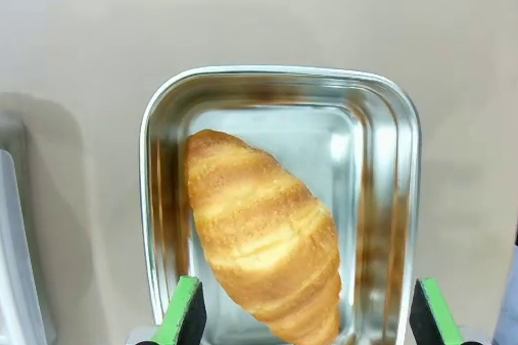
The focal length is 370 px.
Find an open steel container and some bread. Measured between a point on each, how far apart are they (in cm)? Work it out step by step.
Open steel container: at (399, 134), depth ≈ 17.8 cm
Bread: at (265, 242), depth ≈ 16.9 cm
Gap across the image ≈ 8.3 cm
Depth gap = 17.8 - 16.9 = 0.9 cm
Distance = √(gap across the image² + depth gap²) = √(8.3² + 0.9²) = 8.3 cm
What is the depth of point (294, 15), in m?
0.203
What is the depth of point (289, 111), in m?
0.207
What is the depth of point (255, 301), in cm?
17.6
